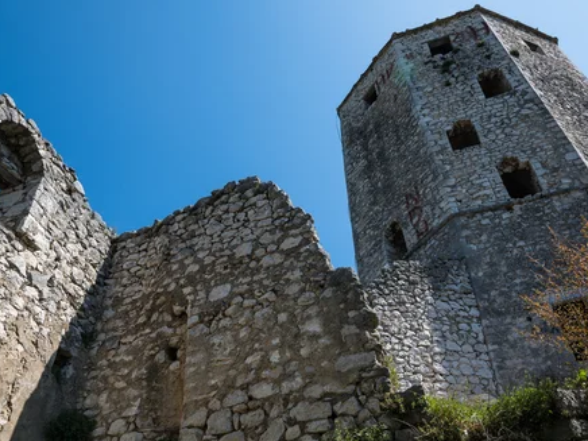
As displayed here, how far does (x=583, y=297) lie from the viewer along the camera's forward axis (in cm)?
898

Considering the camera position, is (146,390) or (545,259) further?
(545,259)

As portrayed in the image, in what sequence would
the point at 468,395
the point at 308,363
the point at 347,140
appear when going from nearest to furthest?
the point at 308,363 → the point at 468,395 → the point at 347,140

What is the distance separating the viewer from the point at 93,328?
647cm

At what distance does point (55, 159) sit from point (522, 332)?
25.2 ft

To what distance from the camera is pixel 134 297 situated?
668 centimetres

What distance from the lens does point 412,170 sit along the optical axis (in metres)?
13.6

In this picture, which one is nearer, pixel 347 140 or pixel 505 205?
pixel 505 205

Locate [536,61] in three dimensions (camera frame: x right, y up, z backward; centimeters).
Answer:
(717, 471, -1585)

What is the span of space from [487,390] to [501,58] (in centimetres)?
1044

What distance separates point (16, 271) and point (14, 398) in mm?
1357

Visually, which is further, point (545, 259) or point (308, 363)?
point (545, 259)

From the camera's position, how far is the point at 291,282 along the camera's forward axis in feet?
18.2

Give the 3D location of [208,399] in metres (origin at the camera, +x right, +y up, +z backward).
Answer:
(-0.84, -1.77, -5.00)

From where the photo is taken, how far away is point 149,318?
6306mm

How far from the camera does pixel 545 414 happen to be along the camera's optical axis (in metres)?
3.73

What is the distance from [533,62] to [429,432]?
14647 mm

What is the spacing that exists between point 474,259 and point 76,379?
7759mm

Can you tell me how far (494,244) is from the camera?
1063 cm

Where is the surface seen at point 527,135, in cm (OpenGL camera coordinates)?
(564, 204, -1281)

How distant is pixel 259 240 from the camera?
20.2 ft

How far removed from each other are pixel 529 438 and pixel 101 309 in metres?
5.21

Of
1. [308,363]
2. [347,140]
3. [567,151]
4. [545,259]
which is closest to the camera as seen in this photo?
[308,363]
